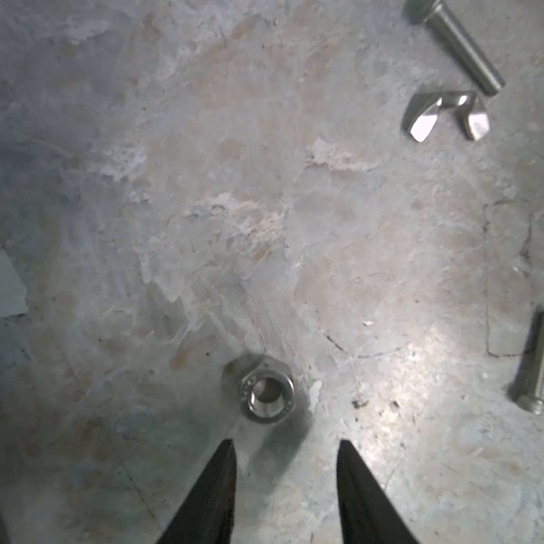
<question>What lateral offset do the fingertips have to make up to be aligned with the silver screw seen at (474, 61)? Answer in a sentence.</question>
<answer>The lateral offset of the silver screw seen at (474, 61) from the gripper fingertips is 6.5 cm to the right.</answer>
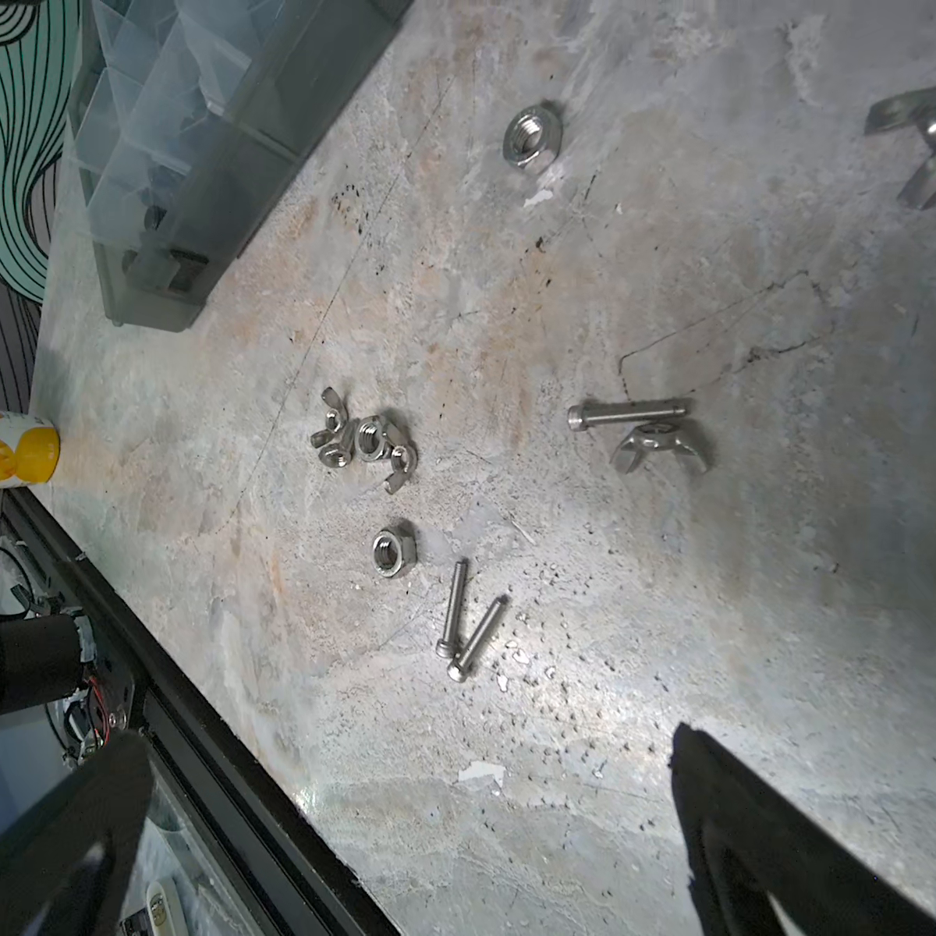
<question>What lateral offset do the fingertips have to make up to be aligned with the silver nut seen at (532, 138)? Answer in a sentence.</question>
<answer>The lateral offset of the silver nut seen at (532, 138) from the gripper fingertips is 4.9 cm to the right.</answer>
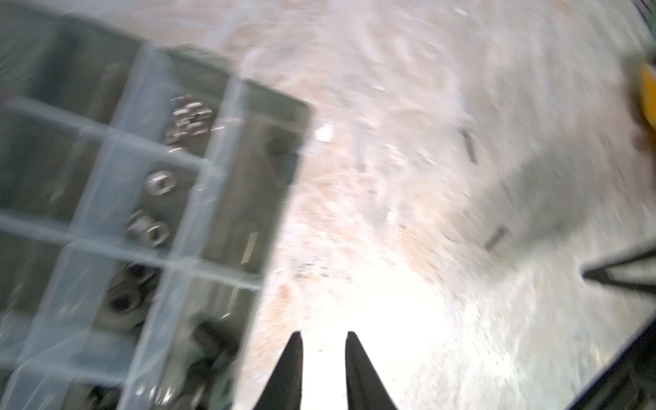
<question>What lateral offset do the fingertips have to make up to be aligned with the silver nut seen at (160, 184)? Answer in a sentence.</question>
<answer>The lateral offset of the silver nut seen at (160, 184) from the gripper fingertips is 14.8 cm to the left.</answer>
